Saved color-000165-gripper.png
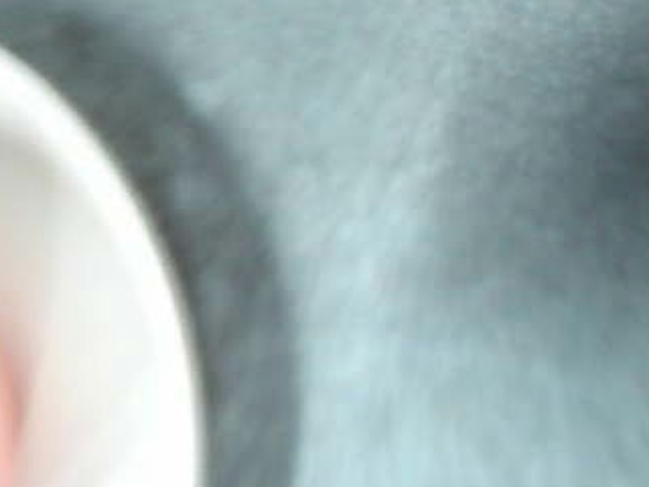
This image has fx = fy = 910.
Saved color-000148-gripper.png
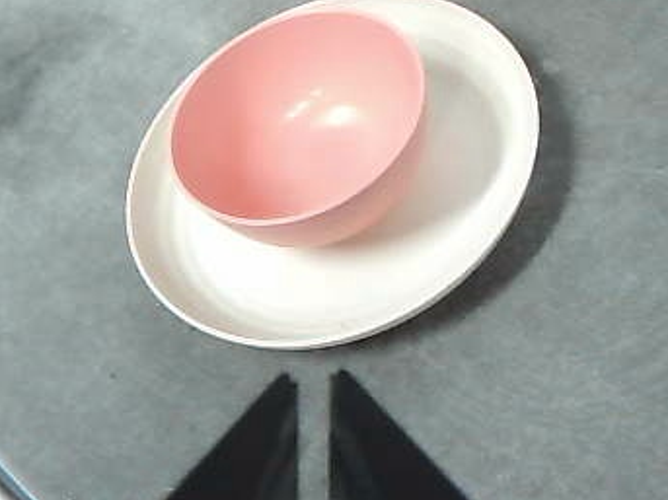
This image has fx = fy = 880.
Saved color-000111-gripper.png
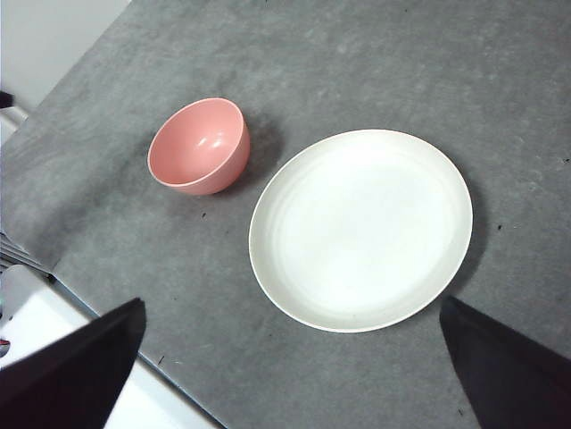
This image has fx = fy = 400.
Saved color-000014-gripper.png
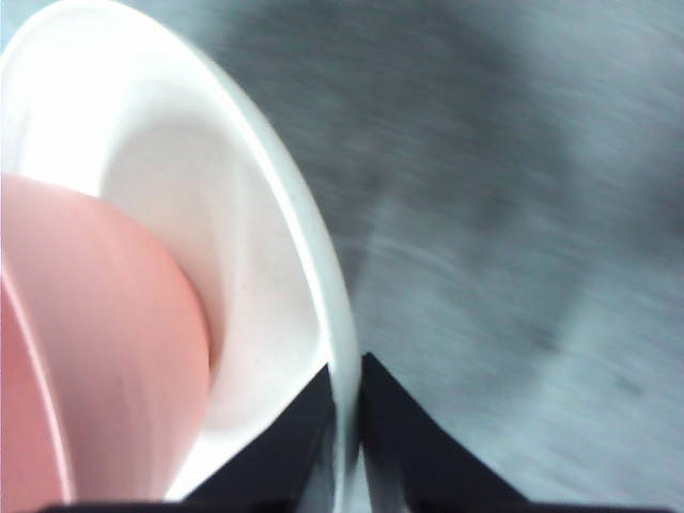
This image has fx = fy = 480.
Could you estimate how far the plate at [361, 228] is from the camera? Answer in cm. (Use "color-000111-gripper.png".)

Close to 37.7 centimetres.

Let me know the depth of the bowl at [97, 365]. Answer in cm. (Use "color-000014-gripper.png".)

About 10.5 centimetres from the camera.

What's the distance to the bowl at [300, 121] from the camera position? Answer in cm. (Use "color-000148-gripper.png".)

43.3 centimetres or so.

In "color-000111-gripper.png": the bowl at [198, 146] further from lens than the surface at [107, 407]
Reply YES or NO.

YES.

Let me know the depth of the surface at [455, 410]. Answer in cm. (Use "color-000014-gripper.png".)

17.2 centimetres from the camera.

